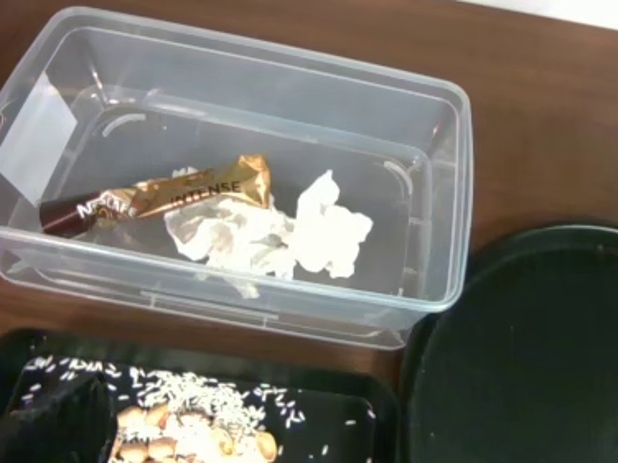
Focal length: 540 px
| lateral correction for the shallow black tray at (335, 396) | left |
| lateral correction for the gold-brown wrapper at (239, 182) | left |
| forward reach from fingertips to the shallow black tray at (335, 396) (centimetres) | 22.2 |
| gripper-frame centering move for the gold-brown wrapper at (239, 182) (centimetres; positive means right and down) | [-10.4, 8.7] |
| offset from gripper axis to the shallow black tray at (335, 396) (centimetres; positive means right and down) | [-3.2, 22.5] |
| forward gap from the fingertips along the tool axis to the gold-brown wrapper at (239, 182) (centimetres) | 30.0 |
